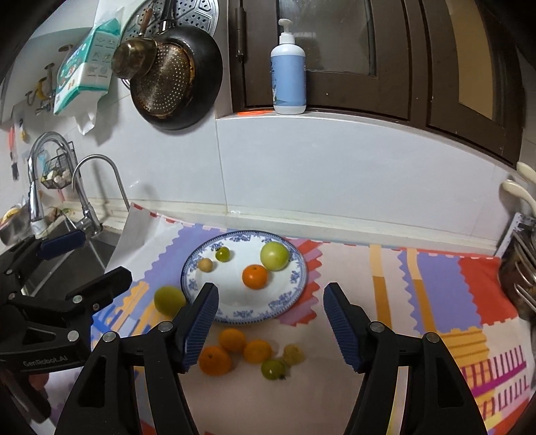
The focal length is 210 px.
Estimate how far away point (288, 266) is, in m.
0.357
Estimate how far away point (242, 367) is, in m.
0.218
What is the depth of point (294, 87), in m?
0.281
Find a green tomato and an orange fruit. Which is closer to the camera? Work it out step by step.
Green tomato: pixel (274, 254), depth ≈ 33.6 cm
Orange fruit: pixel (214, 360), depth ≈ 19.7 cm
Depths: 19.7 < 33.6
Closer to the camera: orange fruit
